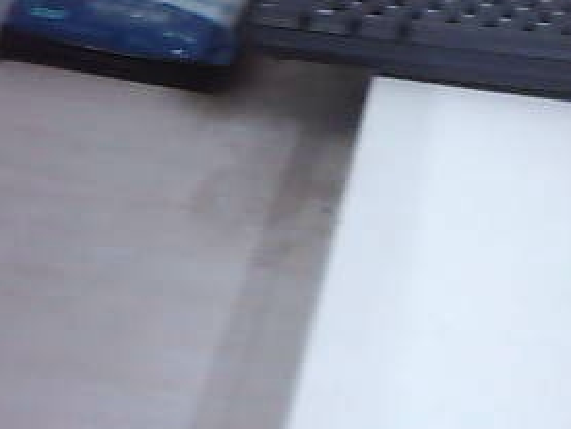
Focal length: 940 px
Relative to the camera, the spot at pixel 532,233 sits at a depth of 34.2 cm.
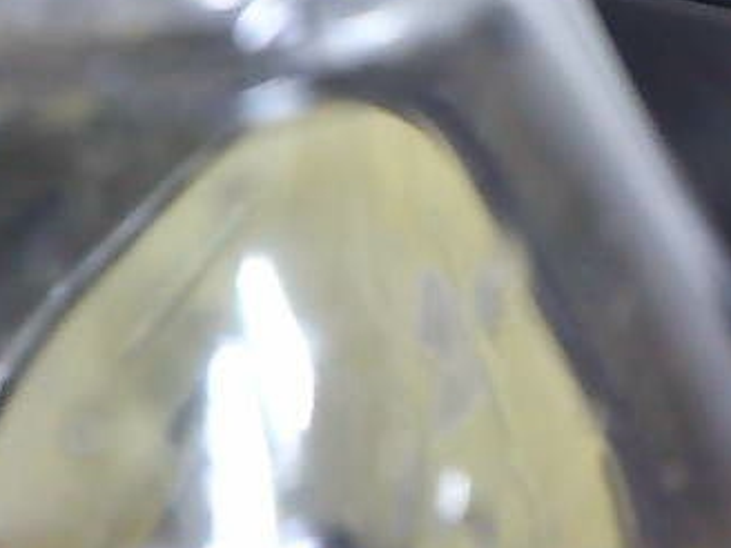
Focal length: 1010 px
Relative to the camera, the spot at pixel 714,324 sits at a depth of 19.5 cm.
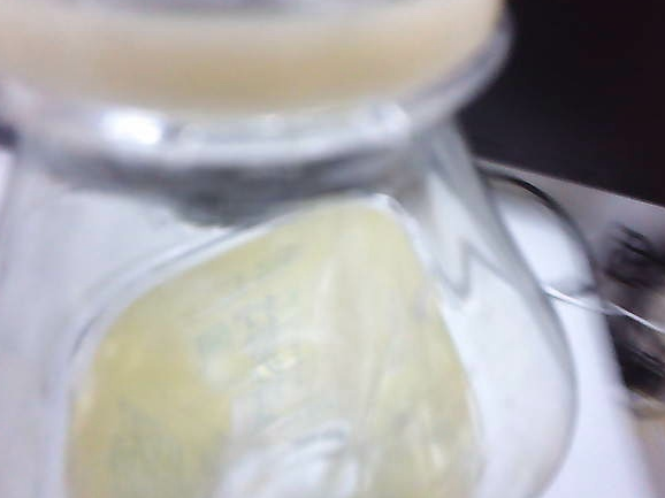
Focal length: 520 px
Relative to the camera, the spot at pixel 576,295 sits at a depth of 41.1 cm.
